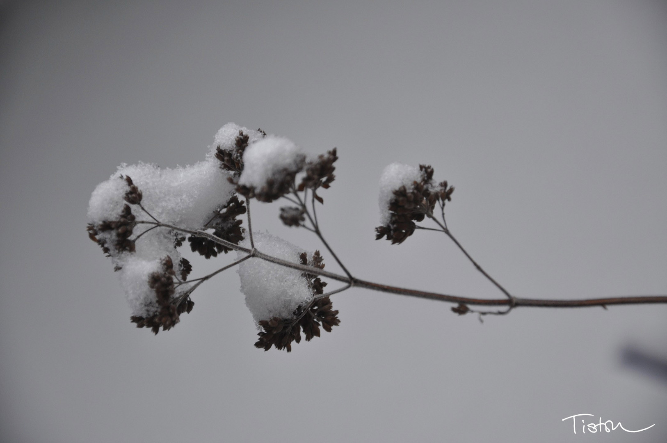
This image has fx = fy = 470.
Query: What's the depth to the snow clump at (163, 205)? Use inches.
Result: 3.8
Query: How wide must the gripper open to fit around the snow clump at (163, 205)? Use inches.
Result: 1.1
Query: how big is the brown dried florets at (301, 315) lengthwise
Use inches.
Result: 0.8
